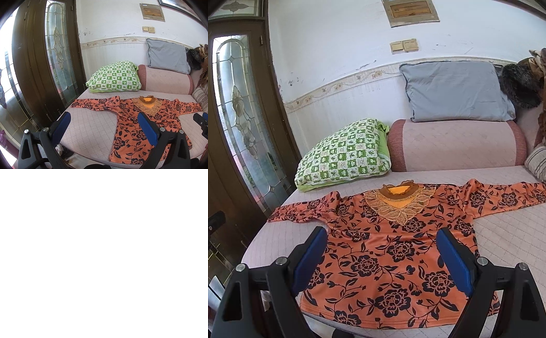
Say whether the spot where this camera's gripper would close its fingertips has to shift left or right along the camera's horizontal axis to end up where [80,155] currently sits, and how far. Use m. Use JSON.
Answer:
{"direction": "left", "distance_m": 0.119}

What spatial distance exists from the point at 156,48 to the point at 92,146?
1097 millimetres

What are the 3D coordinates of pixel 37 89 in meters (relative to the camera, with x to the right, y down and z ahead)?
(-0.676, 0.002, 0.608)

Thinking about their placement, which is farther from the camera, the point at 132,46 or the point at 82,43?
the point at 82,43

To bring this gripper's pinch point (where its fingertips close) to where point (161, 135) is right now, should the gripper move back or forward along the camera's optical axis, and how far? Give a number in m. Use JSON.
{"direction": "back", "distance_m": 0.078}

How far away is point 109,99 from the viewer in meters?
0.646

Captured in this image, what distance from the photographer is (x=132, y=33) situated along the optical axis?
32.09 inches

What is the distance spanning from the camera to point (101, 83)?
0.738m

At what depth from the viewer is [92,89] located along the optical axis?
0.773 metres

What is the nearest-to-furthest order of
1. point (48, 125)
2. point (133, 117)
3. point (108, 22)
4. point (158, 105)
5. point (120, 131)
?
point (120, 131) → point (133, 117) → point (158, 105) → point (48, 125) → point (108, 22)

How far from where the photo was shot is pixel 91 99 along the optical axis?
69.4cm

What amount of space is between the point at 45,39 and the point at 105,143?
3.575 feet

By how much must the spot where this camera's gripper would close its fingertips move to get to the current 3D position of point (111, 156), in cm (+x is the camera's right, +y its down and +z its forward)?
(3.5, 26.3, 13.2)

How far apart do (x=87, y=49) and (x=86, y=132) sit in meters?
1.197

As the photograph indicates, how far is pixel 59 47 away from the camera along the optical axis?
0.787 metres

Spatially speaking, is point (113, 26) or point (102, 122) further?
point (113, 26)

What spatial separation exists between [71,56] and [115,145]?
3.714 feet

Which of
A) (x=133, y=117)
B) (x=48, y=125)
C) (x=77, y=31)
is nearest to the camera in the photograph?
(x=133, y=117)

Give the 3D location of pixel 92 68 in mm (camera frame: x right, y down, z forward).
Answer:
(-194, -358, 1336)

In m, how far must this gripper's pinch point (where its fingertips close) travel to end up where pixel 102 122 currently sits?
0.384

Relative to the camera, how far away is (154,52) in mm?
725

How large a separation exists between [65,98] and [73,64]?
1.638 ft

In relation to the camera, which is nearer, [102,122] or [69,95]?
[102,122]

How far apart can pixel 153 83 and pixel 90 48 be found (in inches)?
41.02

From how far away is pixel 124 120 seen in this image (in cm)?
45.7

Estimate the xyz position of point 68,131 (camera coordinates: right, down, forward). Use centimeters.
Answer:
(-22.4, 26.7, 41.8)

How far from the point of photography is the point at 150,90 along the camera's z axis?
758 mm
